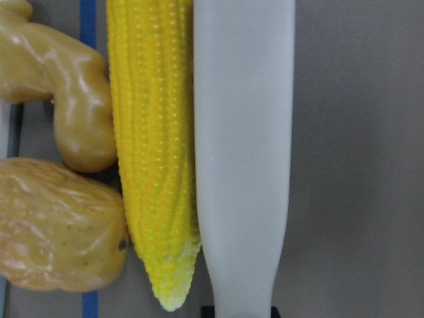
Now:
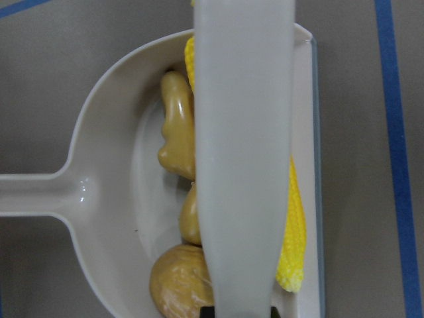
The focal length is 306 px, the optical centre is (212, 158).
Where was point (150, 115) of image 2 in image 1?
out of view
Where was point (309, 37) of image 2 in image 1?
out of view
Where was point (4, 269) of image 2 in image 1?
out of view
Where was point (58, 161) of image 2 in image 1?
out of view
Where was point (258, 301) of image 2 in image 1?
moved
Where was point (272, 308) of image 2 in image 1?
on the gripper
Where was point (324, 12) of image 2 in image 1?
out of view
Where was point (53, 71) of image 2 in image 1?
out of view
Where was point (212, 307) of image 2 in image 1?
on the gripper
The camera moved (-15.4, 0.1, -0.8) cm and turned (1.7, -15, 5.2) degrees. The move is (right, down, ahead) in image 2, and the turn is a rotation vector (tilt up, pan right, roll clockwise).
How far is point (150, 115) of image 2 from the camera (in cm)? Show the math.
Same point in image 1: out of view, so can't triangulate
Depth: about 26.1 cm
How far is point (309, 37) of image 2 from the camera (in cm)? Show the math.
Same point in image 1: out of view, so can't triangulate
Depth: about 21.5 cm
